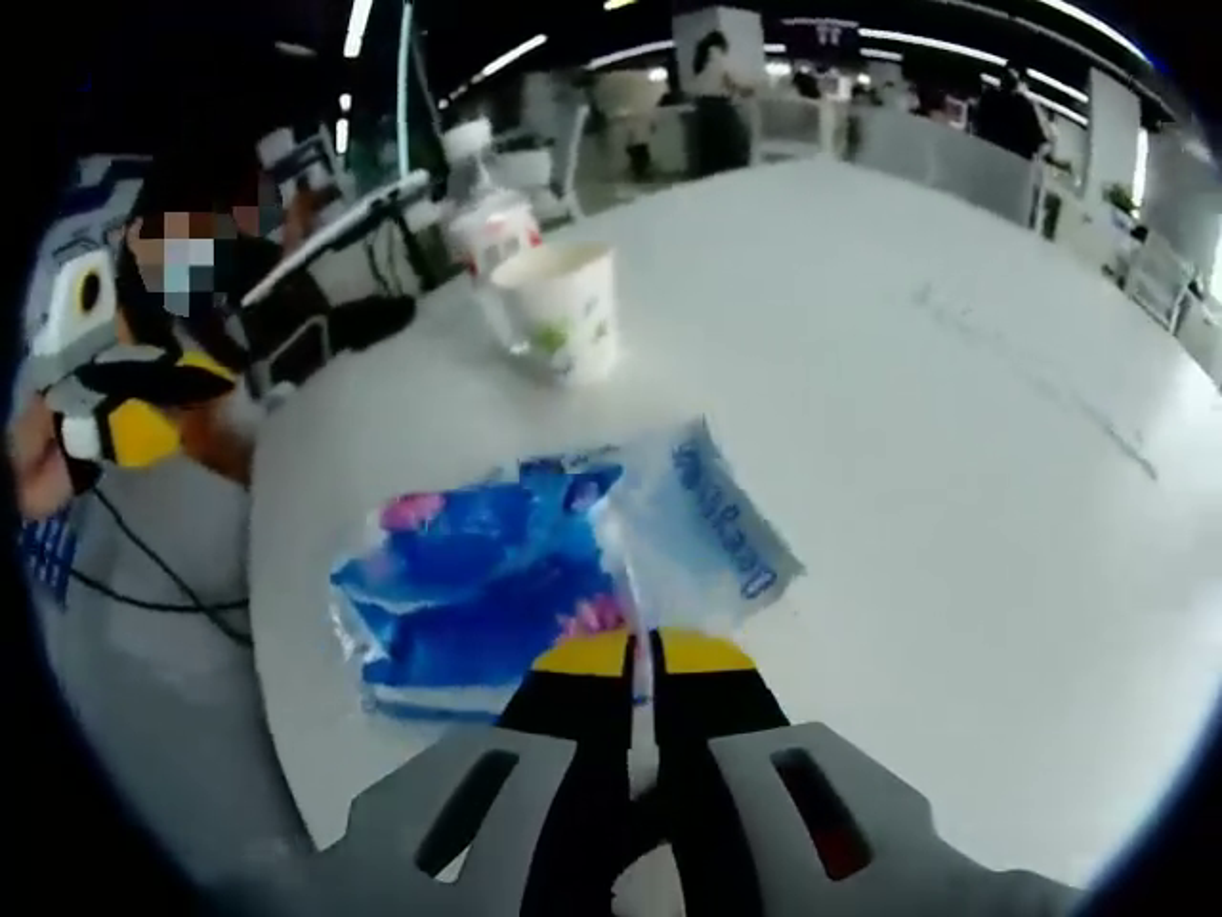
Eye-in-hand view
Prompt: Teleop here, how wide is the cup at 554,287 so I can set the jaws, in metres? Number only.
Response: 0.064

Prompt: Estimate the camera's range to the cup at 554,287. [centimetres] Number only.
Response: 19.5

